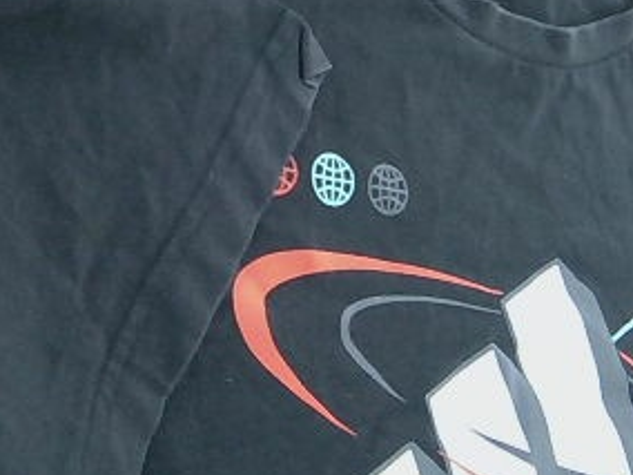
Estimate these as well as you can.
depth of the point at 275,27: 0.331 meters.
measured distance the point at 275,27 to the point at 310,456: 0.135 meters.
farther item, the point at 600,143 vs the point at 59,262: The point at 600,143.
deeper of the point at 625,3 and the point at 310,456: The point at 625,3.
the point at 596,68 distance from lens: 0.426 meters.
true distance the point at 596,68 to the point at 625,3: 0.044 meters.
